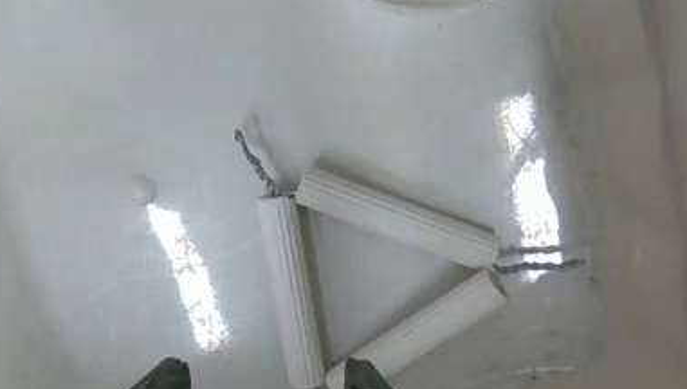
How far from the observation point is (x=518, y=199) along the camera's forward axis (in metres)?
0.212

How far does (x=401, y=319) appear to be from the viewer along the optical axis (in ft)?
0.720

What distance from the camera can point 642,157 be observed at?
204mm

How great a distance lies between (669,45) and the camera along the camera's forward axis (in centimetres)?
18.7

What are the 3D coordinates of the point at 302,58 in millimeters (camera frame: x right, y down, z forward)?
(-11, -35, 209)

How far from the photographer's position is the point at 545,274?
0.214 metres

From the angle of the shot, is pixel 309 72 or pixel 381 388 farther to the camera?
pixel 309 72

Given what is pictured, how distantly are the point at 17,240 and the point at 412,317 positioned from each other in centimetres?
11.8

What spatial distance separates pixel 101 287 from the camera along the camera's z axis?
223mm

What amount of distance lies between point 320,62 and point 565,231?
80 mm

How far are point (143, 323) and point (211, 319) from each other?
21 millimetres

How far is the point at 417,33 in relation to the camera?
0.206 m

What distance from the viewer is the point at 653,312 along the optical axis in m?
0.213

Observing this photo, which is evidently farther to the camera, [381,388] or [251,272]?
[251,272]

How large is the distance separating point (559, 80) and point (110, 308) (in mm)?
140

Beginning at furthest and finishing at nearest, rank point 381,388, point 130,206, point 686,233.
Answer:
1. point 130,206
2. point 686,233
3. point 381,388

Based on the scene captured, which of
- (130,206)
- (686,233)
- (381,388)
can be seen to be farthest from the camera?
(130,206)

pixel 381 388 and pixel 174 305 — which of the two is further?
pixel 174 305

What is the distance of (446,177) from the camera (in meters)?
0.212

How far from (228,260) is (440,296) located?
0.200ft

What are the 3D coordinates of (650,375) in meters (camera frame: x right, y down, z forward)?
(0.086, 0.051, 0.219)

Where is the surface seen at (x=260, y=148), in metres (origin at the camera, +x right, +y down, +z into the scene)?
(-0.023, -0.012, 0.214)

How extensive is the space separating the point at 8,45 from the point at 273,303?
0.103 metres
